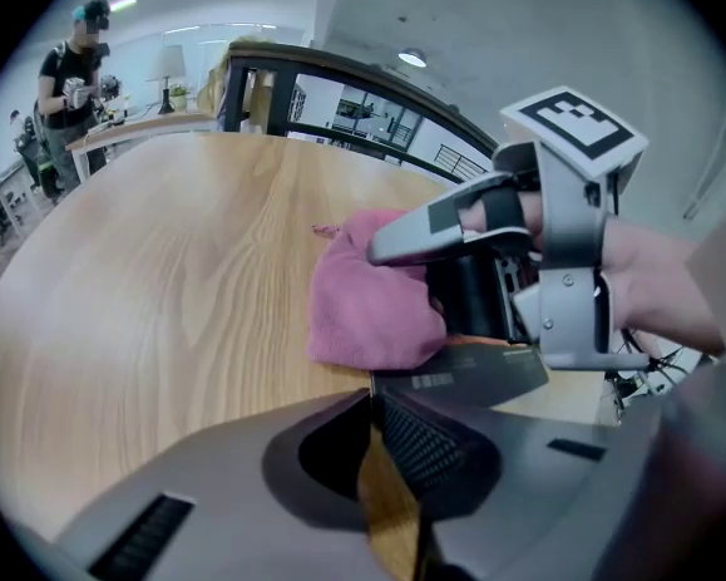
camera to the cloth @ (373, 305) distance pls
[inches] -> about 4.4 inches
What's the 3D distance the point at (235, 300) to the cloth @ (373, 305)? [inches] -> about 3.6 inches
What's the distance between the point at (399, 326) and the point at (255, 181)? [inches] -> about 10.2 inches
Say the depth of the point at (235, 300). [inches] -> about 4.4 inches
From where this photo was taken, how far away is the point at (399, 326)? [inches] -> about 4.2 inches
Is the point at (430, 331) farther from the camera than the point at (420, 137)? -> nope
